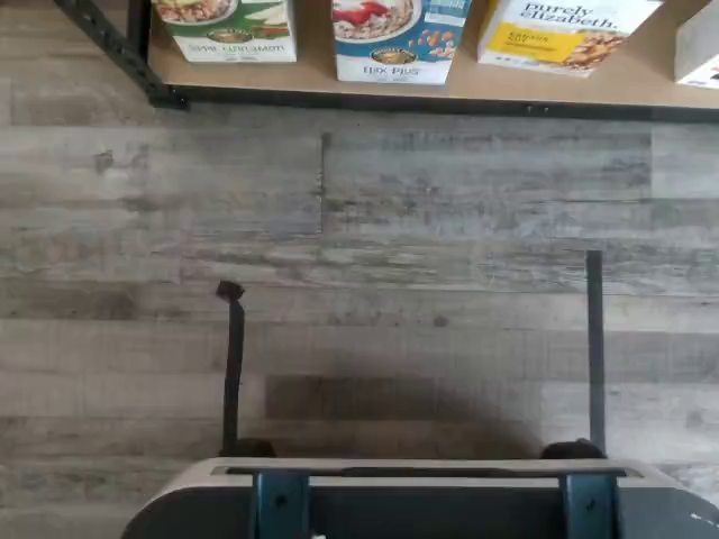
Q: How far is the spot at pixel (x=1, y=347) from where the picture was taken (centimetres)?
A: 87
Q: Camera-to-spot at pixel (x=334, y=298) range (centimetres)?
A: 87
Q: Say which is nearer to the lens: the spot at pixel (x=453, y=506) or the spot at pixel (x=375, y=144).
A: spot at pixel (x=453, y=506)
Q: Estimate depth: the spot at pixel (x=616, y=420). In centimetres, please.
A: 87
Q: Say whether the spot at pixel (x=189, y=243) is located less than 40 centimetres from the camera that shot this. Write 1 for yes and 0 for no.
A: 0
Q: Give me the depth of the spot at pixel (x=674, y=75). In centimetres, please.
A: 80
